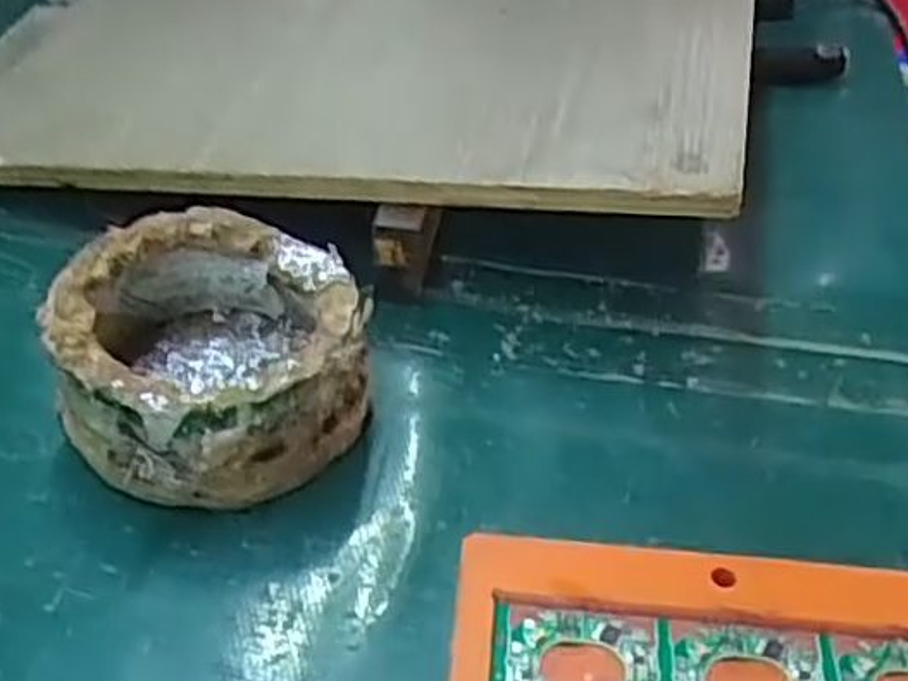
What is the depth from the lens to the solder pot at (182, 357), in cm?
30.9
